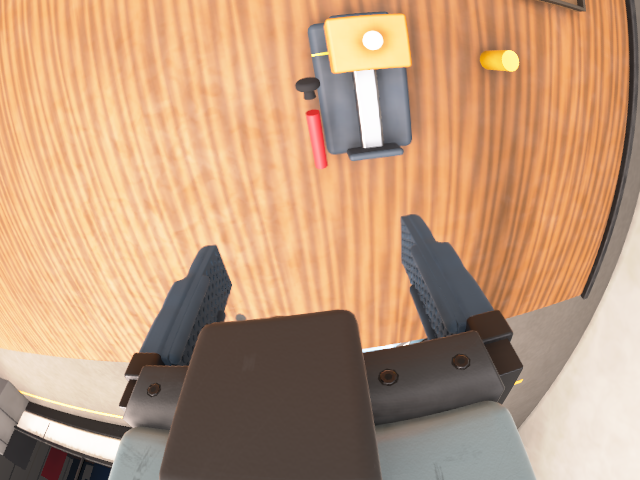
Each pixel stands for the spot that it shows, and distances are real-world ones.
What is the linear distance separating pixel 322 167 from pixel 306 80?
0.112 meters

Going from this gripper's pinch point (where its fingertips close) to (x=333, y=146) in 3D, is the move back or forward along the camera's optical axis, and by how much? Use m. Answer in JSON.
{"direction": "forward", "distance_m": 0.232}

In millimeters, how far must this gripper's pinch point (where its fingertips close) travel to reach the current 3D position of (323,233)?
334

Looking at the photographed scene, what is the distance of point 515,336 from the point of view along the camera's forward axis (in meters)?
2.188

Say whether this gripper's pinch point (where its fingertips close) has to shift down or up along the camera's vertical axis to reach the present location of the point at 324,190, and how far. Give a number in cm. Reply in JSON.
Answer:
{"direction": "up", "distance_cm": 8.1}

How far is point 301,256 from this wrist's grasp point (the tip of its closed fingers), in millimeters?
357

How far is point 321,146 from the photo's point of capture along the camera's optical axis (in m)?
0.343

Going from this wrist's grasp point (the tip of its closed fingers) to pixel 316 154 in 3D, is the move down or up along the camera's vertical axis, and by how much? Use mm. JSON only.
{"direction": "up", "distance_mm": 108}

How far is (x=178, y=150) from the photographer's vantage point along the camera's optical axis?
410mm

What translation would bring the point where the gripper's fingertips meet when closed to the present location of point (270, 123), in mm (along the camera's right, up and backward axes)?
(-64, 169, -241)

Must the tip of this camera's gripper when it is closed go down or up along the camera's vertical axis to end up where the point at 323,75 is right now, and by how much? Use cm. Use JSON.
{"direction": "up", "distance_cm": 21.1}

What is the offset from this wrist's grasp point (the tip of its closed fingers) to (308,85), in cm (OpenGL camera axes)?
(-0.7, 16.1, -12.0)

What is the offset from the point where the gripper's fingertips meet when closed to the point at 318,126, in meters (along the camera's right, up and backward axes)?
(0.003, 0.132, -0.164)

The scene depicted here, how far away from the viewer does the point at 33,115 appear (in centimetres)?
34.5

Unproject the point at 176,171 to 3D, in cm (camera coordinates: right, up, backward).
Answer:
(-22.1, 10.6, -42.7)

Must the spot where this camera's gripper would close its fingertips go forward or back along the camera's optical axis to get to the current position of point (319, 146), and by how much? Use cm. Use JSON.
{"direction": "forward", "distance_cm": 18.4}

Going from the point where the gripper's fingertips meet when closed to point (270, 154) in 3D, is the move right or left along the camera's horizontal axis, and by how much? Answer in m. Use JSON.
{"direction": "left", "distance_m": 0.066}

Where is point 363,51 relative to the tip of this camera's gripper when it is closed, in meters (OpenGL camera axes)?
(0.049, 0.196, -0.106)
